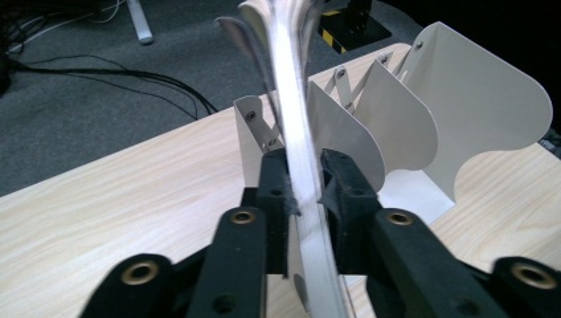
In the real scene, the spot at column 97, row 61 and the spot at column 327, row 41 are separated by 47.4 inches, point to point.
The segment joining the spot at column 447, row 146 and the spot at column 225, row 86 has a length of 46.5 inches.
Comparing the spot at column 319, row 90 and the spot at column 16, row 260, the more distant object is the spot at column 16, row 260.
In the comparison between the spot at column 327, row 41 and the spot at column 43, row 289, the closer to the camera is the spot at column 43, row 289.
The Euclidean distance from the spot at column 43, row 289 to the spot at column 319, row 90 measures 13.4 inches.
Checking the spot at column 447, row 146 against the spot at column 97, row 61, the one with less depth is the spot at column 447, row 146.
